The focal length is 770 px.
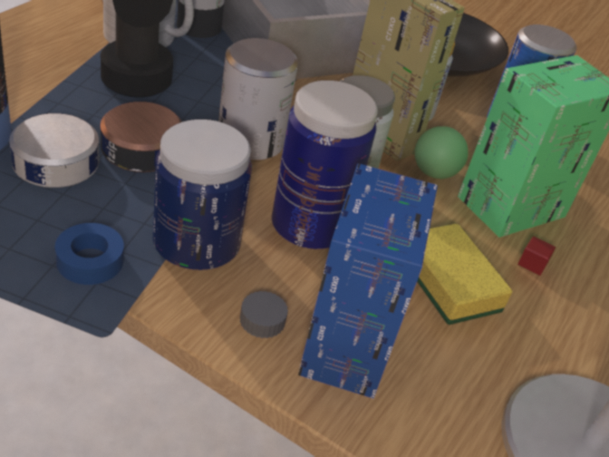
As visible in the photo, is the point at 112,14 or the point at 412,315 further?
the point at 112,14

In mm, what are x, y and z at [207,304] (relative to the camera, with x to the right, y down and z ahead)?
(-84, 65, 667)

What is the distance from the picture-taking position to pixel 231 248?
2.266 feet

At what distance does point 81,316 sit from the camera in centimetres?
63.3

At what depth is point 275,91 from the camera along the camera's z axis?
30.40 inches

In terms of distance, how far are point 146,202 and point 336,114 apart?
0.218 meters

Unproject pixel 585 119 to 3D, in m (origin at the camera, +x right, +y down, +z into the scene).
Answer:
(0.261, -0.101, 0.733)

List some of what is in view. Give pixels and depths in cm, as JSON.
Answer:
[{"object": "box", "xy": [368, 279], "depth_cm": 54.2}, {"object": "ball", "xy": [441, 152], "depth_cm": 81.9}]

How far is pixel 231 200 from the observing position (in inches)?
25.45

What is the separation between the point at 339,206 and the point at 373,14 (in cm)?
23.9

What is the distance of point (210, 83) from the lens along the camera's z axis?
931 mm

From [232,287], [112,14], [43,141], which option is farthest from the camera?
[112,14]

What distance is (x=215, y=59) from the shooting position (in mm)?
976

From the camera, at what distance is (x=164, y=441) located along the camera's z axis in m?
1.602

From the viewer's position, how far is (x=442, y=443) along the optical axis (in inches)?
23.64

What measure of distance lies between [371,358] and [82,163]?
1.128ft

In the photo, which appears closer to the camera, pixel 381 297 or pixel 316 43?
pixel 381 297

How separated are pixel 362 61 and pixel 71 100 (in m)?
0.329
